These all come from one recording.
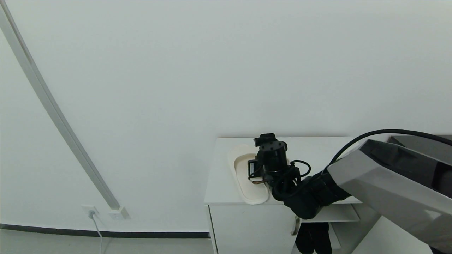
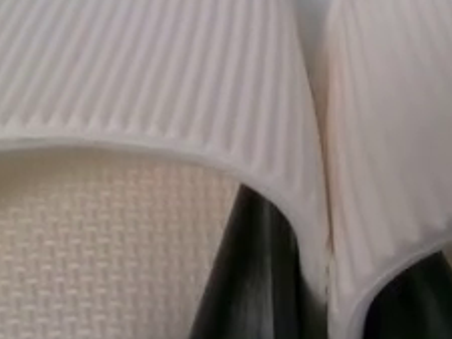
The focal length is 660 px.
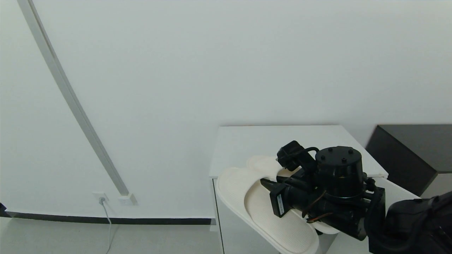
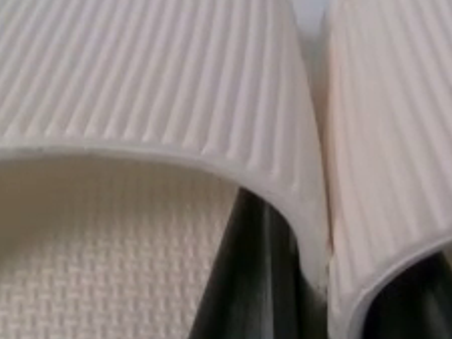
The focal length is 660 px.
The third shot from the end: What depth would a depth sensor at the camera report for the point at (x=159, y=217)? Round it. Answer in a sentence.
The point at (x=159, y=217) is at a depth of 14 centimetres.

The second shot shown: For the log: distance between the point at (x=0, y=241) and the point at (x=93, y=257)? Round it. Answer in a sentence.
A string stretched from the point at (x=0, y=241) to the point at (x=93, y=257) would measure 2 centimetres.

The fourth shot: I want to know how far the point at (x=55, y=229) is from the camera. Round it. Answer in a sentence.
The distance from the camera to the point at (x=55, y=229) is 15 centimetres.

